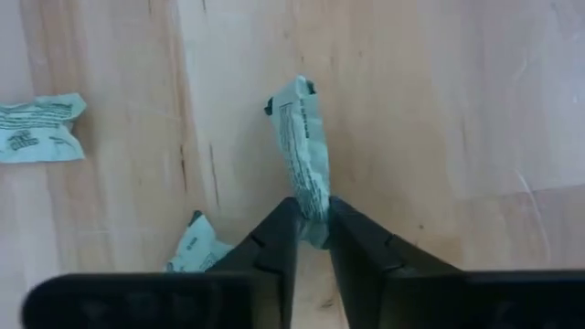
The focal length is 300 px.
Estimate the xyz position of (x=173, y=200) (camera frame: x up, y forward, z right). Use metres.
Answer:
(-0.015, 0.119, -0.047)

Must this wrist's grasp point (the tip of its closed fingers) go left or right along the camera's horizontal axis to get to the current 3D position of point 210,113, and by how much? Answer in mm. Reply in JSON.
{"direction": "left", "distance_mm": 42}

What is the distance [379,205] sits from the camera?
10.8 centimetres

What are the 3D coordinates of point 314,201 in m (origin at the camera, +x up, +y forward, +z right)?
(-0.012, 0.095, 0.008)

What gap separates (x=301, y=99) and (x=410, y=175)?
48 millimetres

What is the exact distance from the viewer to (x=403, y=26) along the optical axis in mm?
106

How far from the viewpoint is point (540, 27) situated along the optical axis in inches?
3.92

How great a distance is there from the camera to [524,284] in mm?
36

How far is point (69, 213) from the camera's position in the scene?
126 millimetres

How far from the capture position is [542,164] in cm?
10.0

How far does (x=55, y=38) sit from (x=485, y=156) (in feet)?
0.58

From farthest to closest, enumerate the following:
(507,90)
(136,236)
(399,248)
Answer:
(136,236) > (507,90) > (399,248)

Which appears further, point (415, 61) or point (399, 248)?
point (415, 61)

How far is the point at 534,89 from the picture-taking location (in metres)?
0.10

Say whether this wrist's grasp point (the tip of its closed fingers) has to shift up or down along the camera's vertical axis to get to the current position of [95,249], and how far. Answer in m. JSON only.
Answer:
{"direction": "down", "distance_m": 0.018}

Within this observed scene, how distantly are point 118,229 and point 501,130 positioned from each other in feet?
0.49

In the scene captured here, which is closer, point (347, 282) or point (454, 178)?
point (347, 282)

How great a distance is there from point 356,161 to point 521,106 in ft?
0.19

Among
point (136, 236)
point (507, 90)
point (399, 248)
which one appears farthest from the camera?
point (136, 236)

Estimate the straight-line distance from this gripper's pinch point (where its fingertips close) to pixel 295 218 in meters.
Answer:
0.02

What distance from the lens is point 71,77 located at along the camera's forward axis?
126mm

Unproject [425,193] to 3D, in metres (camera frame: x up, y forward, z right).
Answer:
(-0.011, 0.105, 0.048)

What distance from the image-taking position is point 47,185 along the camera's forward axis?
12.8cm

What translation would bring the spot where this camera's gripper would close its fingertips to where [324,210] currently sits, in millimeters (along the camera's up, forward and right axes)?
(3, -13, 0)

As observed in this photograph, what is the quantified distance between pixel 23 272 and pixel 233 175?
10.6 cm
